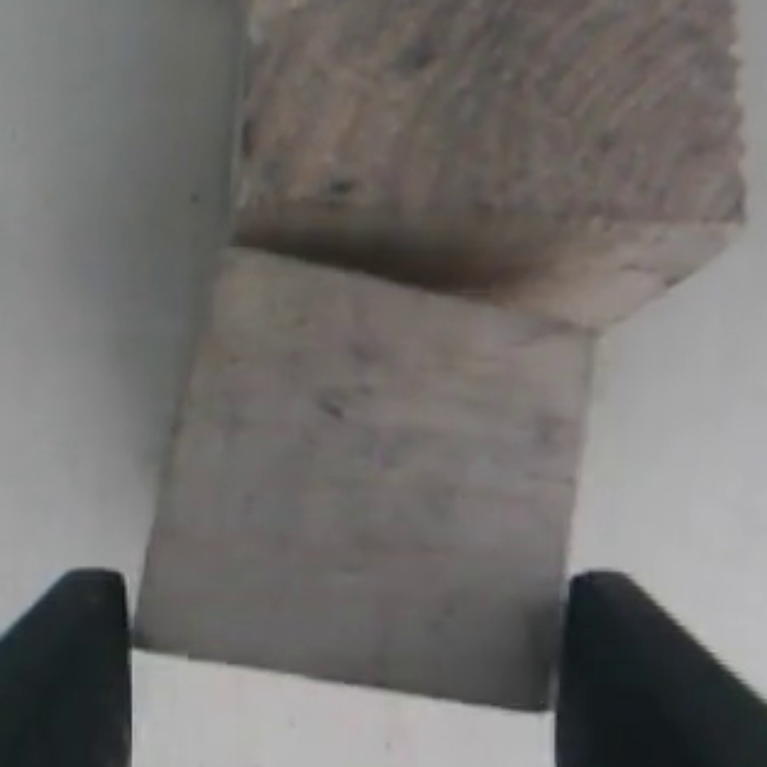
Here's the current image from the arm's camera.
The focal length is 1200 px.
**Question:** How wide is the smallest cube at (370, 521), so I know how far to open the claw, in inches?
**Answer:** A gripper closing on the smallest cube at (370, 521) needs an opening of about 1.5 in.

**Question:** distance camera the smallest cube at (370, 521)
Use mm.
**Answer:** Looking through the camera, the smallest cube at (370, 521) is about 110 mm away.

